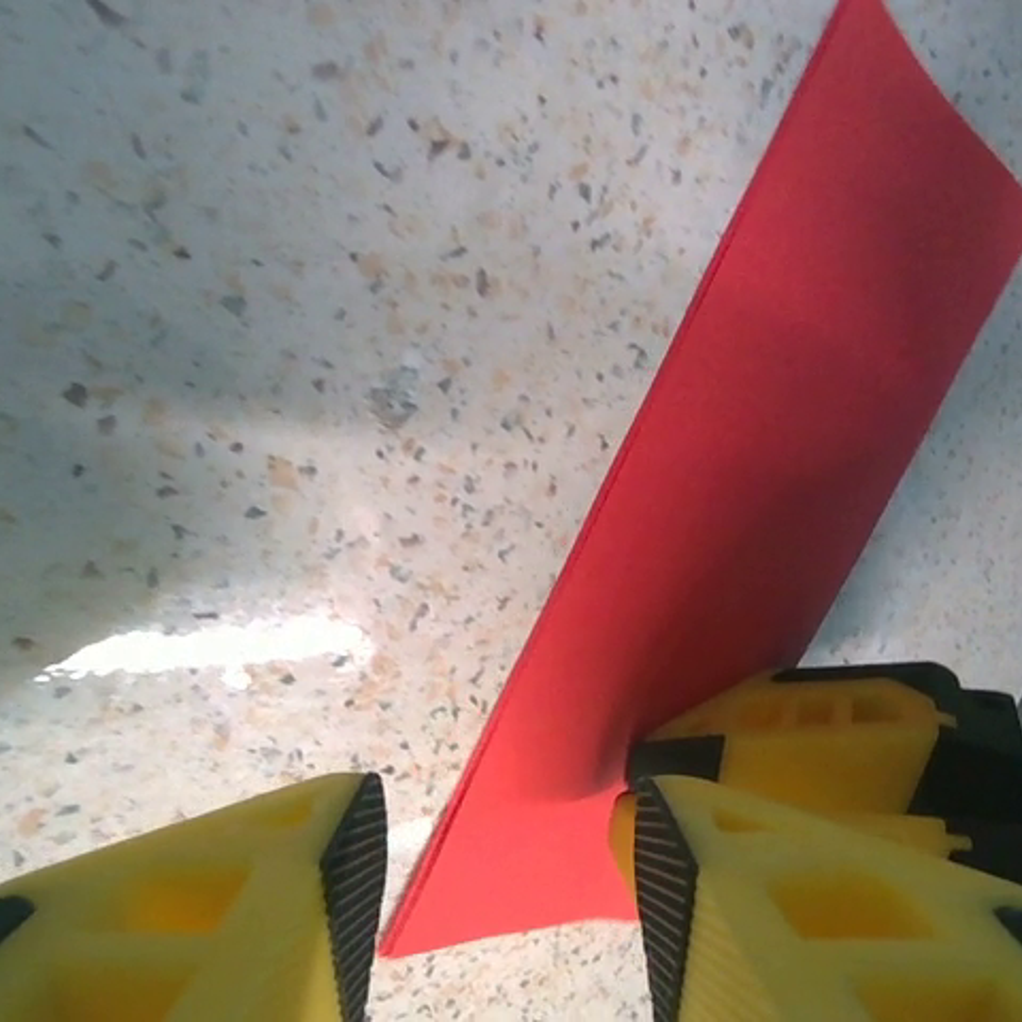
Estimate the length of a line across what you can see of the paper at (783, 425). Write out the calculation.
True span ≈ 19.9 cm
Edge pixels: (538, 928), (944, 98)
Span in the image = √((944 − 538)² + (928 − 98)²) = 924 px
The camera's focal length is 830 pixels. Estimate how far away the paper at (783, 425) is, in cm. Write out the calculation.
Depth = focal length × true span ÷ span in the image = 830 × 19.9 ÷ 924 = 17.9 cm
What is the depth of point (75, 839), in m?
0.109
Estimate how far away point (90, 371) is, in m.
0.089
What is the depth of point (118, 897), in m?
0.064
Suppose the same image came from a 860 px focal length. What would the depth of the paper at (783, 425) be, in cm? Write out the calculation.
Depth = focal length × true span ÷ span in the image = 860 × 19.9 ÷ 924 = 18.5 cm
